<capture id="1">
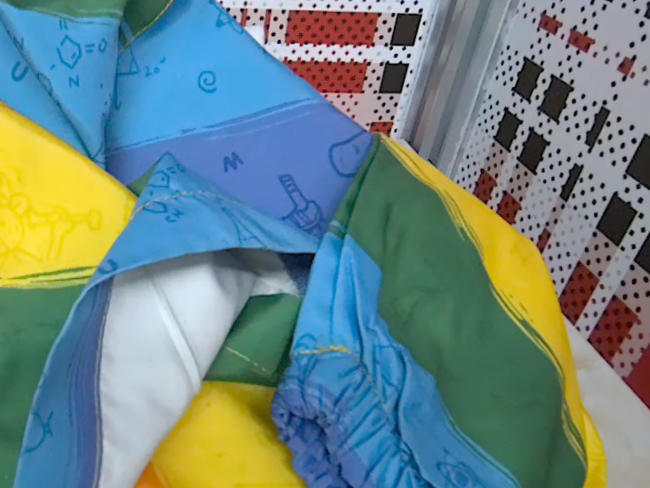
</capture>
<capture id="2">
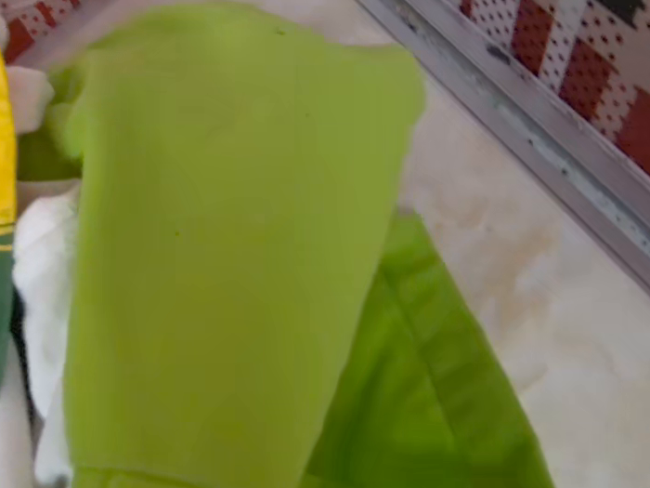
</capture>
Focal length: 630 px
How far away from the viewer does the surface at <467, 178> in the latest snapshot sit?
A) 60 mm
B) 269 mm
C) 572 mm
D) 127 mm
B
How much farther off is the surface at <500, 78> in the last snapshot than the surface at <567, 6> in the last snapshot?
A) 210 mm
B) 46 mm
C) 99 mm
B
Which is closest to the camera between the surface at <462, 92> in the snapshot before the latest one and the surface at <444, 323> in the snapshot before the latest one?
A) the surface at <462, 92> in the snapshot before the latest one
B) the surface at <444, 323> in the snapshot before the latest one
B
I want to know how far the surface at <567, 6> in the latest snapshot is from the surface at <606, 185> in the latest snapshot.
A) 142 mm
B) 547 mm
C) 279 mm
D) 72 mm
D
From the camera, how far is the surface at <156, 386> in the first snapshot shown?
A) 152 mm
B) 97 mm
A
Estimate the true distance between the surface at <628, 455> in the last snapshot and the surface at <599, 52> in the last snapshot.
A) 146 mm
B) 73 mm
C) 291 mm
A
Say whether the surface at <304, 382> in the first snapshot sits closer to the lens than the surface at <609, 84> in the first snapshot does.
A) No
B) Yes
B
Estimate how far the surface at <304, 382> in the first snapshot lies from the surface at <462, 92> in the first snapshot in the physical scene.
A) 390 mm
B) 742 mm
A
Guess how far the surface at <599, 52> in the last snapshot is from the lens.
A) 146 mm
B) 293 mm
B
